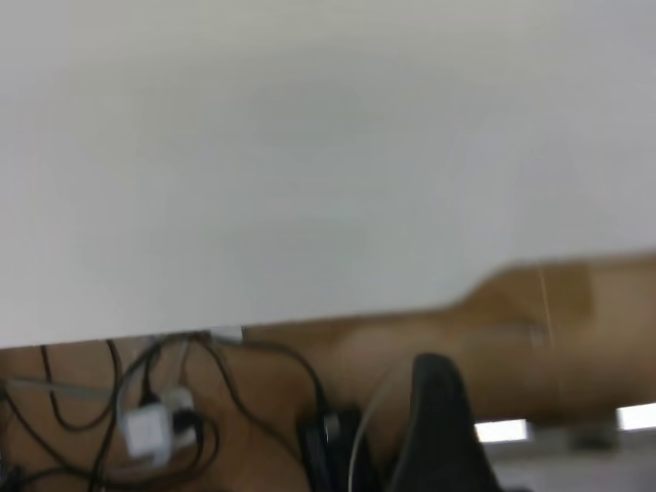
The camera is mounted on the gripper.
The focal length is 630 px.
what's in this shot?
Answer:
A blurry view of a large pale flat surface above a brown surface, with tangled cables, a white plug-like block and dark objects along the bottom.
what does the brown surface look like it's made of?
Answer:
It looks like wood or a wood-look laminate.
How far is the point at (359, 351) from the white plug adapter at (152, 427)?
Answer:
0.404 metres
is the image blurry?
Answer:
yes, quite blurry
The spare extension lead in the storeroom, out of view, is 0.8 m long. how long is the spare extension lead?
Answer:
0.8 m
